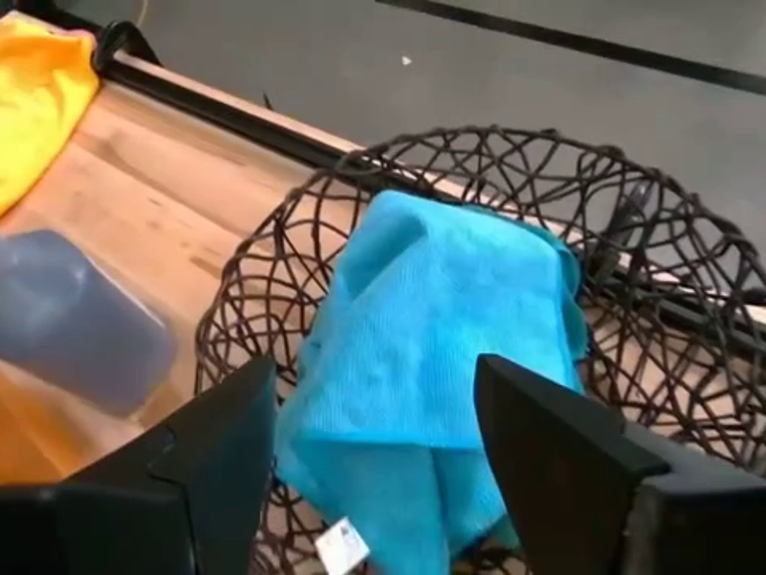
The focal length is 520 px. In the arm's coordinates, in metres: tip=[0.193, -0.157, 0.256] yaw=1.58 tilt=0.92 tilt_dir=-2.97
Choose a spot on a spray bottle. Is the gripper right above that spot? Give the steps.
Spray bottle: pixel (42, 310)
Where the gripper would land: (433, 506)
Gap right in the image ≈ -0.228 m
Gap up in the image ≈ 0.115 m
Image right, in the arm's axes = (cos(yaw), sin(yaw)) = (cos(1.58), sin(1.58)) = (-0.009, 1.000)
Image up, in the arm's axes = (-sin(yaw), cos(yaw)) = (-1.000, -0.009)
Move = gap right × image right + gap up × image up = -0.228 × (-0.009, 1.000) + 0.115 × (-1.000, -0.009) = (-0.113, -0.229) m
New position = tip + move = (0.193, -0.157) + (-0.113, -0.229) = (0.080, -0.386) m
Length of the move = √((-0.113)² + (-0.229)²) = 0.255 m
Lined up (within 0.02 m)? 0.255 ≥ 0.02, so no
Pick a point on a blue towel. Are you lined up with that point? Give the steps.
Blue towel: pixel (457, 280)
Where the gripper would land: (433, 506)
Gap right in the image ≈ 0.026 m
Gap up in the image ≈ 0.110 m
Image right, in the arm's axes = (cos(yaw), sin(yaw)) = (cos(1.58), sin(1.58)) = (-0.009, 1.000)
Image up, in the arm's axes = (-sin(yaw), cos(yaw)) = (-1.000, -0.009)
Move = gap right × image right + gap up × image up = 0.026 × (-0.009, 1.000) + 0.110 × (-1.000, -0.009) = (-0.110, 0.025) m
New position = tip + move = (0.193, -0.157) + (-0.110, 0.025) = (0.083, -0.132) m
Length of the move = √((-0.110)² + 0.025²) = 0.113 m
Lined up (within 0.02 m)? 0.113 ≥ 0.02, so no
